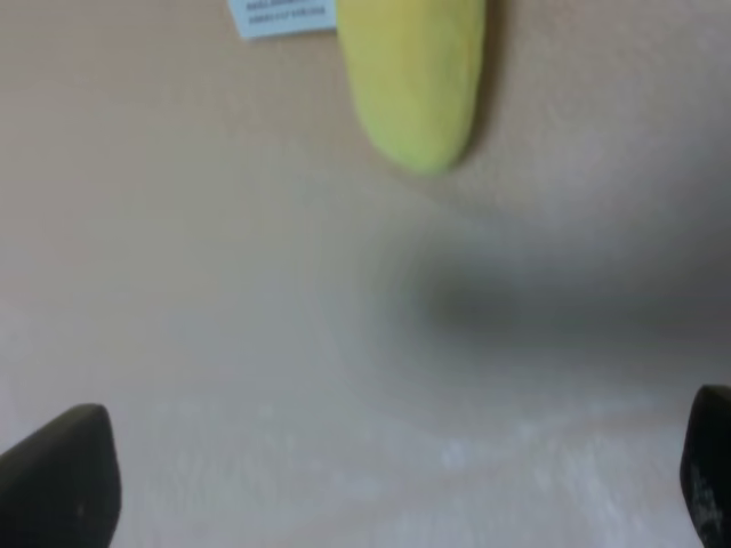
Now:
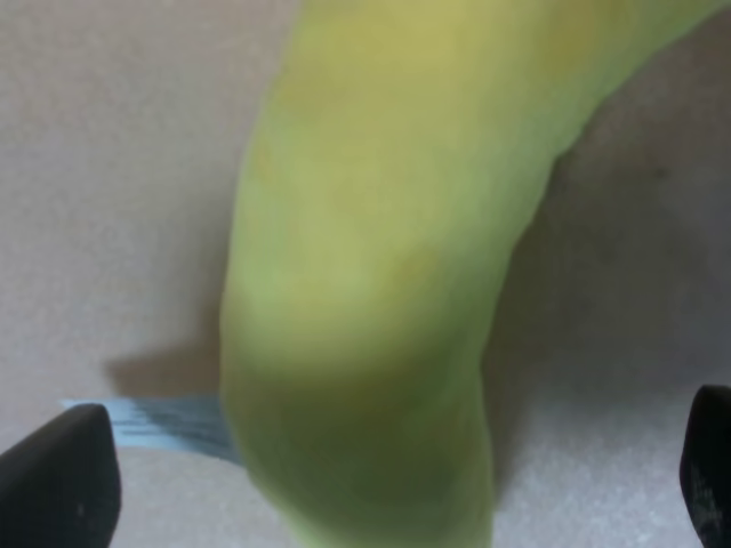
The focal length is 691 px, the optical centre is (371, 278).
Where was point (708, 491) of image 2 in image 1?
on the gripper
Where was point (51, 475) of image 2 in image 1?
on the gripper
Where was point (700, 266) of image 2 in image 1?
out of view
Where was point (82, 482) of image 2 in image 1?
on the gripper
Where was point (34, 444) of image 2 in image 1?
on the gripper
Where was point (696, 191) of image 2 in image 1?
out of view
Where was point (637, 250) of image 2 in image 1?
out of view
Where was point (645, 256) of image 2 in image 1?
out of view
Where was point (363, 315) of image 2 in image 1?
out of view
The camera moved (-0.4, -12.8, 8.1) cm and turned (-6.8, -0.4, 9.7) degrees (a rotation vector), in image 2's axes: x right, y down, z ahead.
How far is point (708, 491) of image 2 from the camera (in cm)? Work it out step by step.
In image 1: it moves with the camera, so can't triangulate
Depth by eye ≈ 11.6 cm
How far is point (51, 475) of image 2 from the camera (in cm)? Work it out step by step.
In image 1: it moves with the camera, so can't triangulate
Depth by eye ≈ 10.1 cm
